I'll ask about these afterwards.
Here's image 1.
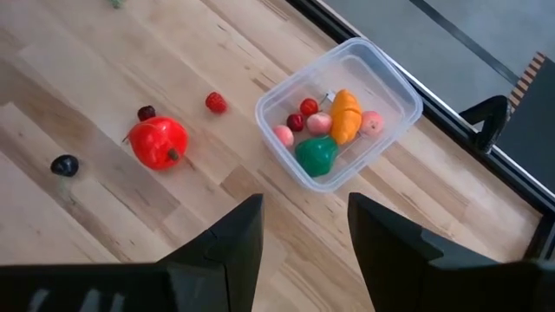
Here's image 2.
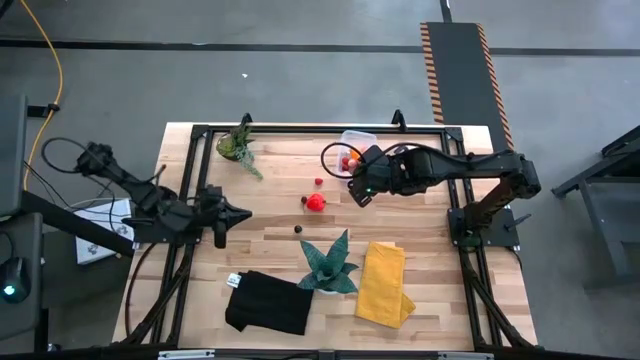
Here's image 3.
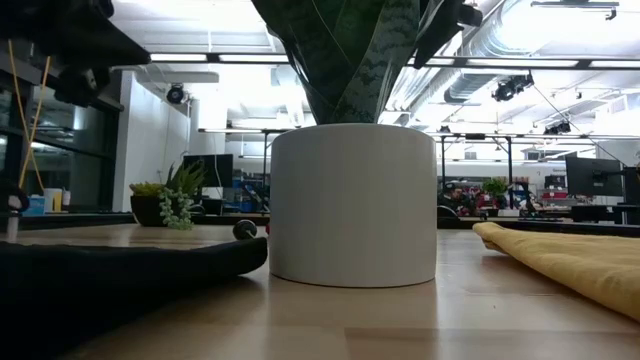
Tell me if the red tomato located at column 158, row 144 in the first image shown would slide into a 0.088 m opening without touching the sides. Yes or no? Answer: Yes
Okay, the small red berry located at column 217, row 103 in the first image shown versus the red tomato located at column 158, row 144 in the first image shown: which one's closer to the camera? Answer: The red tomato
